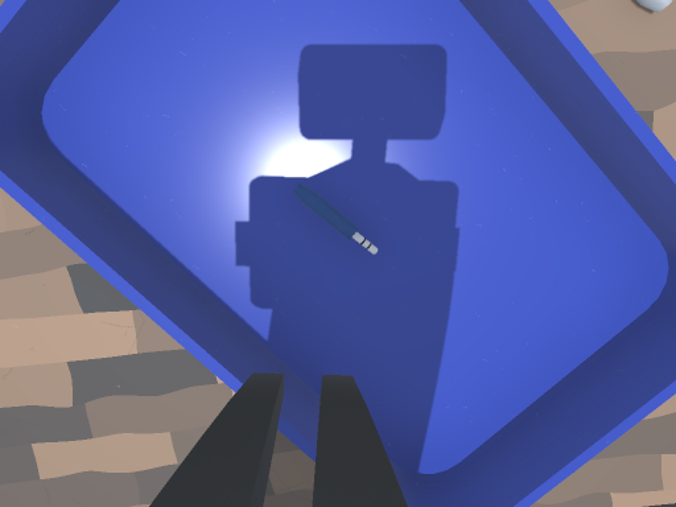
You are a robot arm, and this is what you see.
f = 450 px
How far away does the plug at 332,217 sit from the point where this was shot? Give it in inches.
About 8.1 in.
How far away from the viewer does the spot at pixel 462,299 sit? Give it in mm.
About 222 mm.
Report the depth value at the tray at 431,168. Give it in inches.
About 8.2 in.
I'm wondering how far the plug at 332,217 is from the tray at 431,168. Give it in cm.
About 5.1 cm.
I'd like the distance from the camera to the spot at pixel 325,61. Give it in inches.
About 7.8 in.
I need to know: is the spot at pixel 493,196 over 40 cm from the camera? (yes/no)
No.
